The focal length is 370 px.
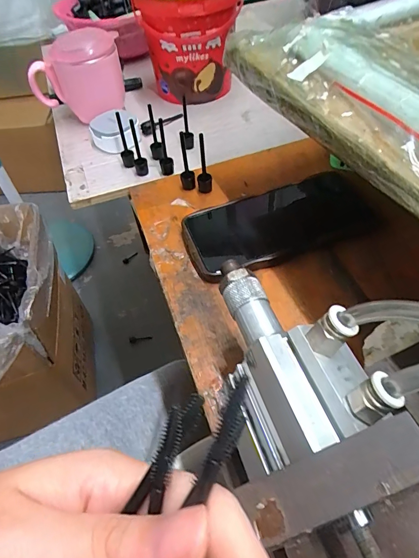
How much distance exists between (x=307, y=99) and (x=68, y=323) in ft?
2.515

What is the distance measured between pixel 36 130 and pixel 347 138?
1402mm

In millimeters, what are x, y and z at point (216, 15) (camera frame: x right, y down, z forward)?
(9, -305, 416)

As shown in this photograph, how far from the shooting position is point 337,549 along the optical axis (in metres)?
0.176

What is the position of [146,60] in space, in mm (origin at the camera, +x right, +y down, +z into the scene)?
(-105, -366, 601)

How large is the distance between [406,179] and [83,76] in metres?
0.404

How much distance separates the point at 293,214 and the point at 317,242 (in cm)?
19.0

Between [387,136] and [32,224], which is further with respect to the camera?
[32,224]

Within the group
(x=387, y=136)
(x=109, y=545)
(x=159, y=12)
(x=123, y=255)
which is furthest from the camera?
(x=123, y=255)

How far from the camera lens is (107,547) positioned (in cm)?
9.9

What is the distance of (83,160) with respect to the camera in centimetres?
44.0

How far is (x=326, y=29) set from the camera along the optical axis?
248 millimetres

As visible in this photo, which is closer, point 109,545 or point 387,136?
point 109,545

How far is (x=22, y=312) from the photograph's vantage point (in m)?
0.624

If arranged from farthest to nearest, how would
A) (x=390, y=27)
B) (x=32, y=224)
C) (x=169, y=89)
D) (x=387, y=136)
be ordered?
(x=32, y=224), (x=169, y=89), (x=390, y=27), (x=387, y=136)

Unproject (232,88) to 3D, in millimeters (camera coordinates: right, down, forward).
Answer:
(31, -260, 496)

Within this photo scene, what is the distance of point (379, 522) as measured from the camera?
178 millimetres

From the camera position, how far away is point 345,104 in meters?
0.214

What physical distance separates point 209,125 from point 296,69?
23.6 cm

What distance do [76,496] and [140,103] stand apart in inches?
20.93

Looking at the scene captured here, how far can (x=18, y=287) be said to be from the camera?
79.2 cm

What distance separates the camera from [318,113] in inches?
8.58
